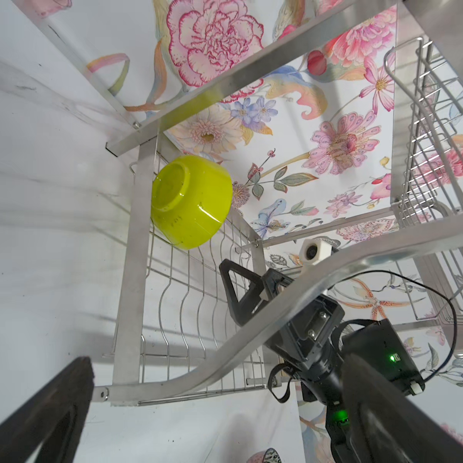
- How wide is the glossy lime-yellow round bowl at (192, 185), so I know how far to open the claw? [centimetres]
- Maybe 9.3 centimetres.
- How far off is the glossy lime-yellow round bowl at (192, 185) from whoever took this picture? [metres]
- Approximately 0.282 metres.
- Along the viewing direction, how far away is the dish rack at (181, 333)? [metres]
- Its depth is about 0.372 metres.
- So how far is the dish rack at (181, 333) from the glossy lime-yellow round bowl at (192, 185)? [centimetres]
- Around 20.7 centimetres, point to point.
